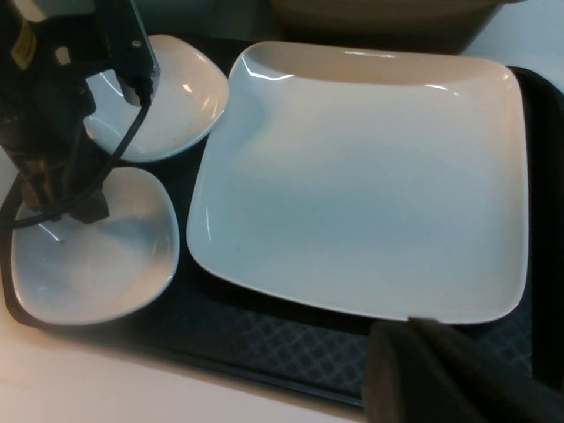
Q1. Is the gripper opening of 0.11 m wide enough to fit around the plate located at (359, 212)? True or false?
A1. False.

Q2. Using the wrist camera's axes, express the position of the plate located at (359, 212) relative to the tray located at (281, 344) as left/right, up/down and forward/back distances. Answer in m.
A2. 0.066 m right; 0.093 m up; 0.042 m forward.

